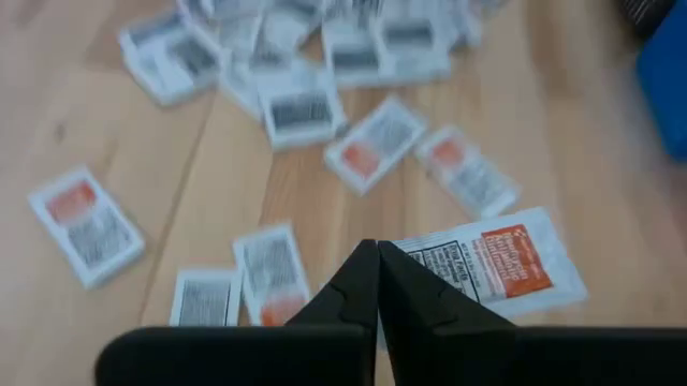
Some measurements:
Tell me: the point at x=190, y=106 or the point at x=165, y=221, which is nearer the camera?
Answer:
point at x=165, y=221
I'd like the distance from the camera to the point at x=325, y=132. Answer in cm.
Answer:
21.6
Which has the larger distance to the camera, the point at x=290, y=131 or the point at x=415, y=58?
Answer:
point at x=415, y=58
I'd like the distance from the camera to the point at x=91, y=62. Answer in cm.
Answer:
22.3
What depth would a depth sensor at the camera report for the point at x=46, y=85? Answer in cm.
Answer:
21.2
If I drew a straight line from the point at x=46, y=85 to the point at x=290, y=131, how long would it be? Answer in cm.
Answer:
15.1
